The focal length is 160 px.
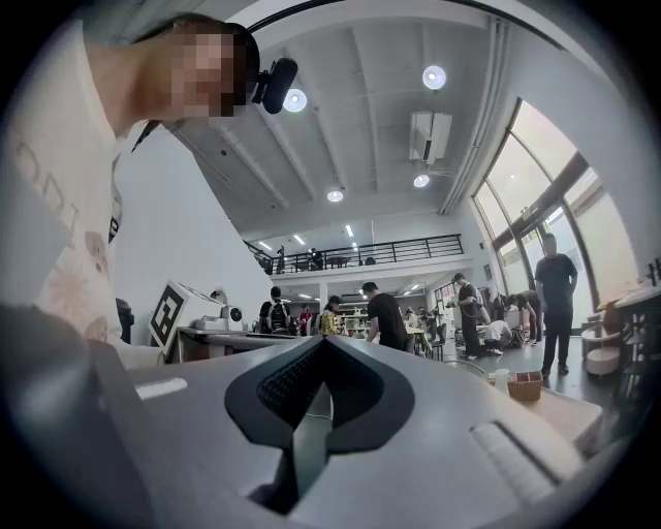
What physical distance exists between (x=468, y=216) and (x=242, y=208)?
868.5 centimetres

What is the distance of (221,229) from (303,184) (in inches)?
154.50

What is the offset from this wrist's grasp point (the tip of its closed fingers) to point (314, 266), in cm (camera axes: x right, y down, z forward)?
(-53.1, 18.6, 601.3)

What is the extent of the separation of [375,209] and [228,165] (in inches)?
218.19

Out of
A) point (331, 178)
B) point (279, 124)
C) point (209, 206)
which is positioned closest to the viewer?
point (209, 206)

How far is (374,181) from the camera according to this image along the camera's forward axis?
17.329ft

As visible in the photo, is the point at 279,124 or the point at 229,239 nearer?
the point at 229,239

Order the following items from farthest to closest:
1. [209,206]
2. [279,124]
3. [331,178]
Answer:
1. [331,178]
2. [279,124]
3. [209,206]

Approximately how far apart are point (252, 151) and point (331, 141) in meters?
2.501

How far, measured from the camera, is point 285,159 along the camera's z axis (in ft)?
14.923

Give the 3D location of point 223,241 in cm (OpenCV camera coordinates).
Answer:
(-188.5, -33.8, 251.4)

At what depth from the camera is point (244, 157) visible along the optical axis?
13.206ft

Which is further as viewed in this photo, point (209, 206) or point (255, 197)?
point (255, 197)

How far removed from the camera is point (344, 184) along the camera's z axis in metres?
5.444

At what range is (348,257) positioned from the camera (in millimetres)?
5781

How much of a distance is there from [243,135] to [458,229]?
24.944 ft

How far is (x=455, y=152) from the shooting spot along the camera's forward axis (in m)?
3.282

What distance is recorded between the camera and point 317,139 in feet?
13.144

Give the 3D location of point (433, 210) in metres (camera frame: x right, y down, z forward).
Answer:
(3.906, -1.849, 5.043)

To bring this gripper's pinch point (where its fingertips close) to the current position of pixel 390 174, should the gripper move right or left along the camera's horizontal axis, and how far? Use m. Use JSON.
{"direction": "right", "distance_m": 2.188}

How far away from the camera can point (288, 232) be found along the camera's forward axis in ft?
21.475

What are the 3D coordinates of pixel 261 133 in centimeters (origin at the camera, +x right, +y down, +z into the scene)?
(-192.9, -367.5, 362.7)

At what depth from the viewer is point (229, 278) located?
2.613m

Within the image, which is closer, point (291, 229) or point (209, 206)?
point (209, 206)

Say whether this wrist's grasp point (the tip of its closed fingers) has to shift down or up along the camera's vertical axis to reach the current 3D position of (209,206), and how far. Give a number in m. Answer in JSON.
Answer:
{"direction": "up", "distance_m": 0.957}

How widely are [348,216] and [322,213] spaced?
108.9 centimetres

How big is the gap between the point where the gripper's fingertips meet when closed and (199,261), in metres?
2.732
